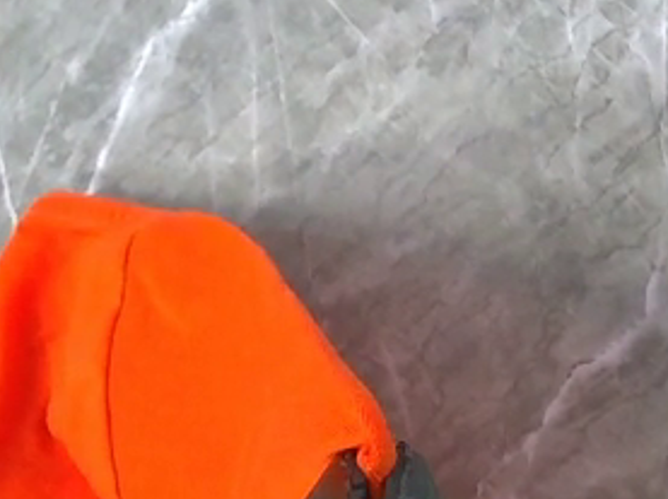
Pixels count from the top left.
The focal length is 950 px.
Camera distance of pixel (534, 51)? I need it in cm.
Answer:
27.0cm
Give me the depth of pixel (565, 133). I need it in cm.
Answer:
26.3cm
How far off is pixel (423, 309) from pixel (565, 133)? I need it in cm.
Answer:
6.5cm
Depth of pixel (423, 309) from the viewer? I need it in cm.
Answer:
28.0cm
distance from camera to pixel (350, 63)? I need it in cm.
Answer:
29.8cm
